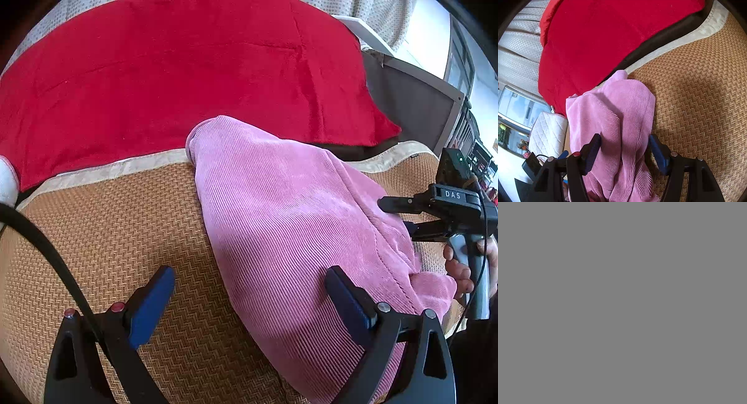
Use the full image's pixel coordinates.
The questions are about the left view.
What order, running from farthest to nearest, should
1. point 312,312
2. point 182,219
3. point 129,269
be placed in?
point 182,219 > point 129,269 > point 312,312

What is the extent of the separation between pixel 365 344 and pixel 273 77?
482 mm

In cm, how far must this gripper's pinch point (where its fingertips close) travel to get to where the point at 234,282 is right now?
2.4

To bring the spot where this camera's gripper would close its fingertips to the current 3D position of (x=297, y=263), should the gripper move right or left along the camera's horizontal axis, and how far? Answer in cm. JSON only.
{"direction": "right", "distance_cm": 3.5}

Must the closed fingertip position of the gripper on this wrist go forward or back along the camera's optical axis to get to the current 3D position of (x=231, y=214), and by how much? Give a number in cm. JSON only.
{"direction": "forward", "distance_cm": 3.0}

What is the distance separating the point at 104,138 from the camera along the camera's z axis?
0.287 meters

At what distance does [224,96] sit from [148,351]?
43.3 centimetres

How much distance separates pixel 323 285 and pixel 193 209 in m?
0.182

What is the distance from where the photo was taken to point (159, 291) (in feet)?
0.295

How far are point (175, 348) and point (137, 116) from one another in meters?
0.393

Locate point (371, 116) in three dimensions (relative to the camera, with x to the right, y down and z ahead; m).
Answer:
(0.423, -0.331, 0.490)

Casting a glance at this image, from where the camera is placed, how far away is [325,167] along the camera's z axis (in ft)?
0.654

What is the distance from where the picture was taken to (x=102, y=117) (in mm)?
275

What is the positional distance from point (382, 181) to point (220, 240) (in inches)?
17.15

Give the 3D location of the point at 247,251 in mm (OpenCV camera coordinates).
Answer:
(-1, 29, 142)

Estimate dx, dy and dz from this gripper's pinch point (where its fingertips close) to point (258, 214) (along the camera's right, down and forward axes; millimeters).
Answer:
(9, -34, 26)

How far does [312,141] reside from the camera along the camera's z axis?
0.415 meters

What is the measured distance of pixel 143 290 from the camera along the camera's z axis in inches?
3.22

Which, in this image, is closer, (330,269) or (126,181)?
(330,269)

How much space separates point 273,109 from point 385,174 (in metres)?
0.352

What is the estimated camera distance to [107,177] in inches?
10.20

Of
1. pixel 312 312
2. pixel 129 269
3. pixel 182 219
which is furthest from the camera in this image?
pixel 182 219

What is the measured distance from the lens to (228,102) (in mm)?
350

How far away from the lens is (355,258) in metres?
0.133

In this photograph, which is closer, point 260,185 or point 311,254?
point 311,254

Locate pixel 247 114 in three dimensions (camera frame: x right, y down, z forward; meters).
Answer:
(-0.001, -0.210, 0.366)
